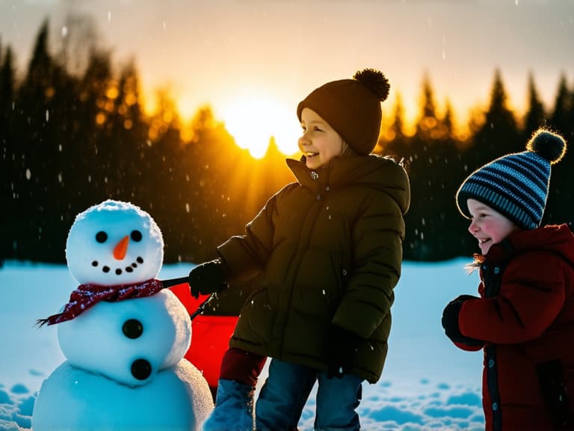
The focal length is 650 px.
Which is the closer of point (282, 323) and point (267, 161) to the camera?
point (282, 323)

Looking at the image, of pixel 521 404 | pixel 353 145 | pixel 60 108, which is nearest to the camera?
pixel 521 404

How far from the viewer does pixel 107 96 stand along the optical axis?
22194 mm

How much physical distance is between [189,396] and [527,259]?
4.88ft

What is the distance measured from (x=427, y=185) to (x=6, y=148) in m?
12.9

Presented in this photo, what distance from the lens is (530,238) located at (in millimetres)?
2503

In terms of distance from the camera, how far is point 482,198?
8.73 ft

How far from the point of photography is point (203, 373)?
3174 millimetres

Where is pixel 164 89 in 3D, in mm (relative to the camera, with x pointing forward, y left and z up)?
(22331, 4209, 4313)

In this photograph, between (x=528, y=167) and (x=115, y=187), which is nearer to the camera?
(x=528, y=167)

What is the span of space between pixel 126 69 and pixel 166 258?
940 centimetres

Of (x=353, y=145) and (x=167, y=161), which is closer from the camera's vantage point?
(x=353, y=145)

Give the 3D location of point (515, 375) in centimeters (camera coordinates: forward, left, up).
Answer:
(245, -86, -60)

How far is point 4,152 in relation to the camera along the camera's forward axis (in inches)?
783

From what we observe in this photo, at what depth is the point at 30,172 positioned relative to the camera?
1960 cm

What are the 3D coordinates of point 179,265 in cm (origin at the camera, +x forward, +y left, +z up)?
(1565, 259, -119)

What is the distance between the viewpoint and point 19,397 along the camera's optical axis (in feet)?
14.0

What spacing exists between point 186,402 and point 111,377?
325mm

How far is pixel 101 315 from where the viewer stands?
2.71 metres

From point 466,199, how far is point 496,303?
51cm

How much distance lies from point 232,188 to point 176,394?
15.9 meters

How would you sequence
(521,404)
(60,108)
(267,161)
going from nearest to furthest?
1. (521,404)
2. (267,161)
3. (60,108)

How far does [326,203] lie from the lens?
9.03 ft
